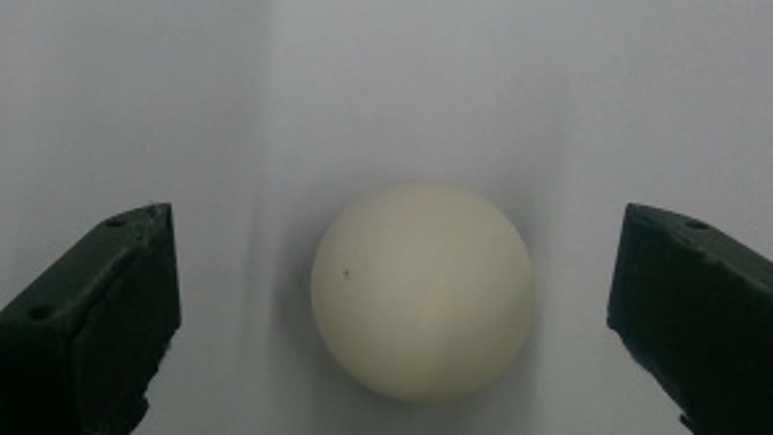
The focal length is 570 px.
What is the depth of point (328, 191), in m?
0.128
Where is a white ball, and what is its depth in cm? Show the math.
Location: (420, 275)
Opposite edges: (312, 291), (531, 291)
Span in the image = 531 - 312 = 219 px
Actual span ≈ 3.7 cm
Distance = focal length × actual span / span in the image = 570 × 3.7 / 219 = 9.6 cm
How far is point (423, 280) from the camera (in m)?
0.090
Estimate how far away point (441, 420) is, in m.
0.126
